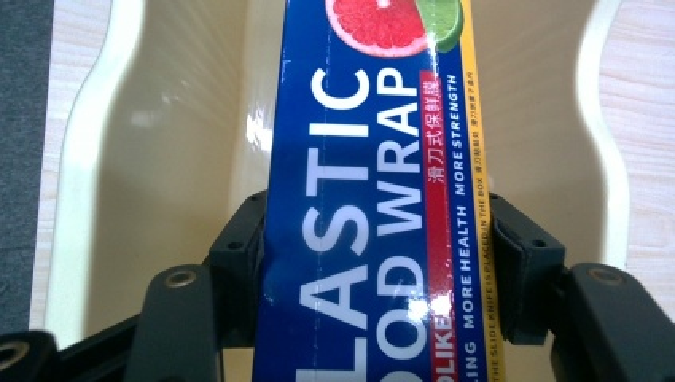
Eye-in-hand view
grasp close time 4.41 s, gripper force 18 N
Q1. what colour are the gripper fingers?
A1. The gripper fingers are black.

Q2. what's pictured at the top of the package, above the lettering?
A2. Cut citrus fruit, one pink and one green

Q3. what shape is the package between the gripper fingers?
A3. It's a long rectangular box.

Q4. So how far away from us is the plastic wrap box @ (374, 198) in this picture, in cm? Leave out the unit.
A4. 8

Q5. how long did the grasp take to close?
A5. 4.41 s

